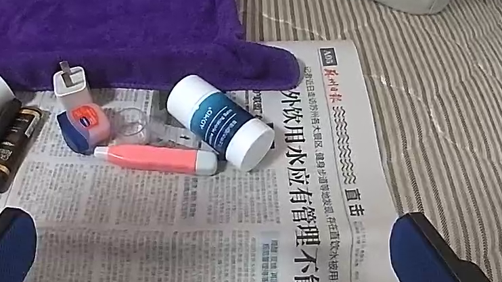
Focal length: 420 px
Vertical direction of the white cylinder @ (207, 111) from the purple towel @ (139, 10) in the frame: down
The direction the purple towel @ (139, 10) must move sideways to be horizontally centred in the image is right.
